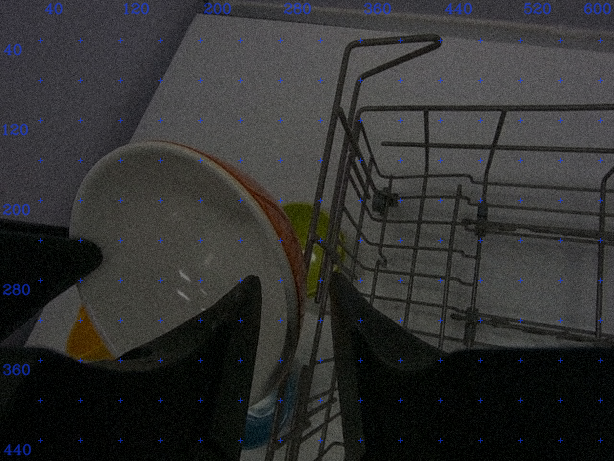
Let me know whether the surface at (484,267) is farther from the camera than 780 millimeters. no
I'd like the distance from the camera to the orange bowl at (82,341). 503 millimeters
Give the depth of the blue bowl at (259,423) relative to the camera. 432 millimeters
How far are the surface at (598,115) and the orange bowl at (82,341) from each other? 696 millimeters
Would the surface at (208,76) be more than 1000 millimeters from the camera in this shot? no
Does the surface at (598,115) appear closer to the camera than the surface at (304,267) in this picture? no
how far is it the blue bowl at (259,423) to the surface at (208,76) 540 millimeters
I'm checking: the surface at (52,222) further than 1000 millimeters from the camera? no
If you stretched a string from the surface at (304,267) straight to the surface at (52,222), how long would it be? 627 millimeters
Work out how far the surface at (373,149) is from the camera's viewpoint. 504 millimeters
